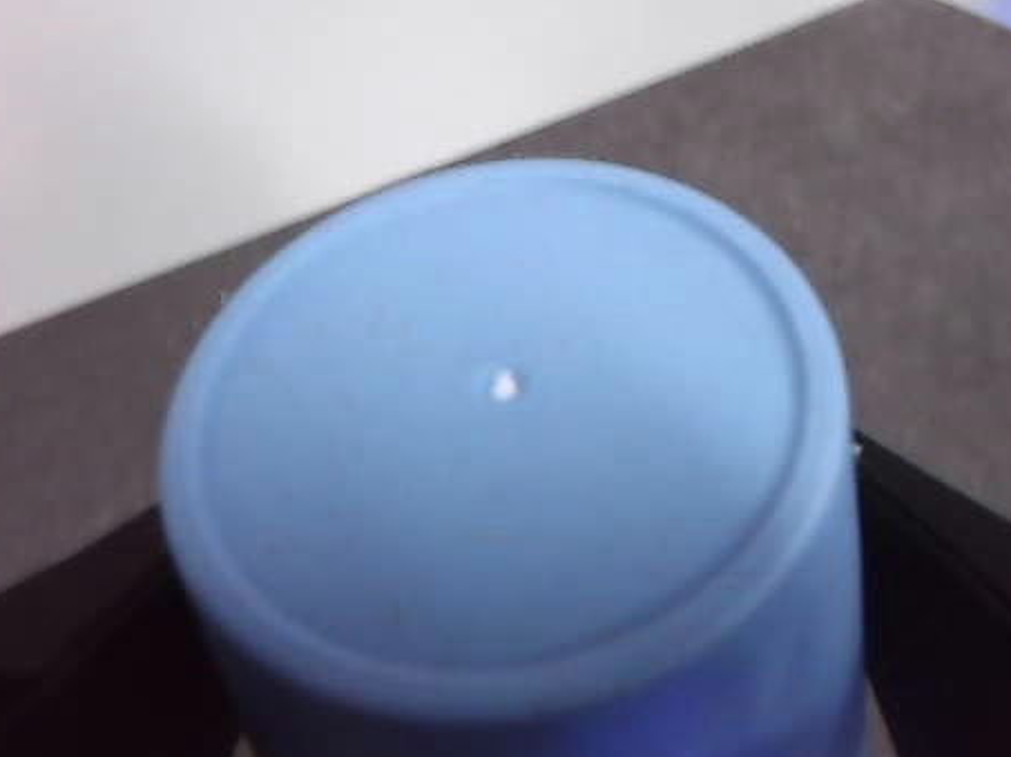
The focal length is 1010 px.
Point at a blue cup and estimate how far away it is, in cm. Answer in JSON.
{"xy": [509, 472], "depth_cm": 8.2}
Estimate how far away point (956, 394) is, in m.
0.635
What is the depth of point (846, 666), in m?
0.089
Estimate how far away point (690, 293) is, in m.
0.092
